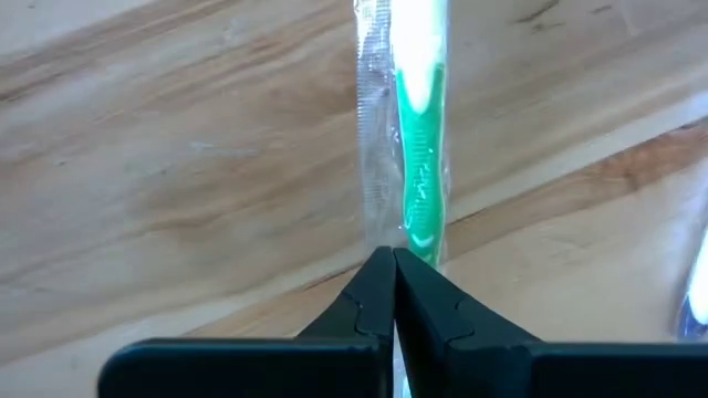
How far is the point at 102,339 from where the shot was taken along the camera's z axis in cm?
10.8

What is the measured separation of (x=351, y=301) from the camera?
0.226ft

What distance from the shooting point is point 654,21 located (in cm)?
10.9

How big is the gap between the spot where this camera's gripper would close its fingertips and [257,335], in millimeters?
49

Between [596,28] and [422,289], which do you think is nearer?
[422,289]

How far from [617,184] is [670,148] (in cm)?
2.1

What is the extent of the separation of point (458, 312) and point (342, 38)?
7.6 centimetres

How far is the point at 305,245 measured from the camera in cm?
11.0

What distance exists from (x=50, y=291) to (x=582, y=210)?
0.168 metres

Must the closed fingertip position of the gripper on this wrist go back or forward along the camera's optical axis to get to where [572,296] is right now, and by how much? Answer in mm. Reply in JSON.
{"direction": "forward", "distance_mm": 19}

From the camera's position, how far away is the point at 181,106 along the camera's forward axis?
0.315 feet

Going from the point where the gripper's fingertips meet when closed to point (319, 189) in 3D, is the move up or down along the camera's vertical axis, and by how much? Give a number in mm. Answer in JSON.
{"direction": "up", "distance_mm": 23}

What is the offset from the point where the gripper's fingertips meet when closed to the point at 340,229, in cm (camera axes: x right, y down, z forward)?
(-1.5, -1.1, 0.1)

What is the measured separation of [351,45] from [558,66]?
0.208 feet

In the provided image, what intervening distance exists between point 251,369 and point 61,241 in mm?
98

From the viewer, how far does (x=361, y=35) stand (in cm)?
9.8

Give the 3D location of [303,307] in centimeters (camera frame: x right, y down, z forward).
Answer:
(-1.7, 3.4, 11.5)

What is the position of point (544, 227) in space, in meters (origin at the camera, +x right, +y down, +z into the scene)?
(0.064, 0.009, 0.120)

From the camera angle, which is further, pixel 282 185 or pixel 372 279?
pixel 282 185

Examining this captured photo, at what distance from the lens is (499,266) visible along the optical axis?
0.399ft

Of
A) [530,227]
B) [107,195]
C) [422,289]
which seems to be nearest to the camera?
[422,289]

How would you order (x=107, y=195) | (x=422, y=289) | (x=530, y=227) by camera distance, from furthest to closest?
(x=530, y=227) → (x=107, y=195) → (x=422, y=289)

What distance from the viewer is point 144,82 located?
9.3 cm

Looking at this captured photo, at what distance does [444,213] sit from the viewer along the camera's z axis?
0.371ft

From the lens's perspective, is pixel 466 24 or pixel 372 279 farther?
pixel 466 24

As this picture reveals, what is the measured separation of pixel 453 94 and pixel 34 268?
0.130 m

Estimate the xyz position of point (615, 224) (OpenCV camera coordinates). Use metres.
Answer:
(0.091, 0.008, 0.124)
